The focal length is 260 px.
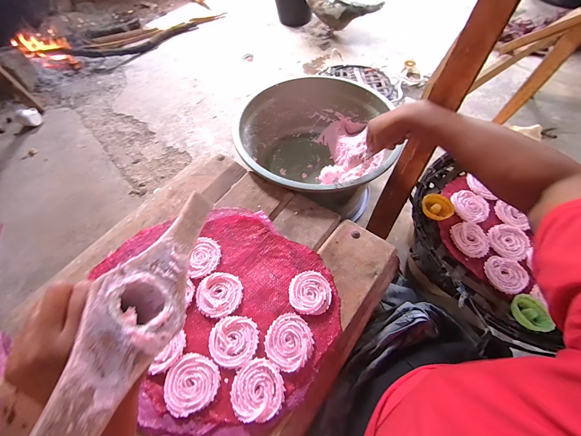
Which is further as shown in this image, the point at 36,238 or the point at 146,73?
the point at 146,73

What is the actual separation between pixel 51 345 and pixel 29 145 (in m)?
1.597

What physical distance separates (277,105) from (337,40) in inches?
46.83

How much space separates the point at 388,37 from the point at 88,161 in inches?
64.62

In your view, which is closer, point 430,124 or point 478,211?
point 430,124

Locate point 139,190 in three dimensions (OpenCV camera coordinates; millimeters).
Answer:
(-616, -113, 1051)

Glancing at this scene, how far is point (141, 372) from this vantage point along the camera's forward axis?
0.176 metres

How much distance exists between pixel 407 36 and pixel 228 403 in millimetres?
1700

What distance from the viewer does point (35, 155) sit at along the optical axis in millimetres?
1191

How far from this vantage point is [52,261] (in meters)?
0.895

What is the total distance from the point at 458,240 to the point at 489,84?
1228 mm

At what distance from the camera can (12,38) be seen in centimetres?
157.0

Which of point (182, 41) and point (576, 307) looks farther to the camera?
point (182, 41)

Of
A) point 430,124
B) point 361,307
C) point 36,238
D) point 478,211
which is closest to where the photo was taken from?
point 430,124

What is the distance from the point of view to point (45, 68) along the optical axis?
158.3 cm

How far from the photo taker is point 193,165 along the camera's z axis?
2.121 ft

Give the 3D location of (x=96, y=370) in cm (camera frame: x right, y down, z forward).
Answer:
(-12.0, 9.4, 15.9)

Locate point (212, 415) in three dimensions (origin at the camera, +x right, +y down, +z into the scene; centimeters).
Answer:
(-11.2, 28.5, 37.1)

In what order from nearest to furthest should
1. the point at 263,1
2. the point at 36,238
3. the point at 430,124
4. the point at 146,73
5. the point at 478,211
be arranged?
the point at 430,124 < the point at 478,211 < the point at 36,238 < the point at 146,73 < the point at 263,1

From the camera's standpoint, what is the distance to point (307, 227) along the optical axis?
54.5 centimetres

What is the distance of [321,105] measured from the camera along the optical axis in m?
0.820

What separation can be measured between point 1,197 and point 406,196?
5.197ft

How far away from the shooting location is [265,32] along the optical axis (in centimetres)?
167.0
